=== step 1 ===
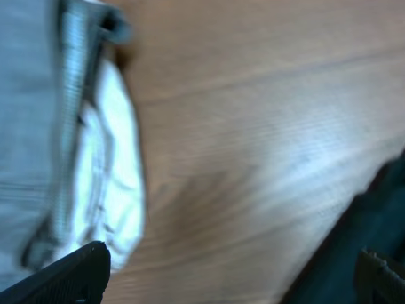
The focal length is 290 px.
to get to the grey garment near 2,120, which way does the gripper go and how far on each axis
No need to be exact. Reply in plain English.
You'd move 174 millimetres left, 2 millimetres up and 134 millimetres forward.
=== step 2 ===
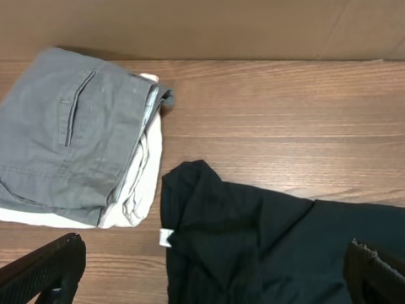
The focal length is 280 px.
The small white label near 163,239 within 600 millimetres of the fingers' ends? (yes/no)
yes
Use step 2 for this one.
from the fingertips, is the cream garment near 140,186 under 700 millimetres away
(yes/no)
yes
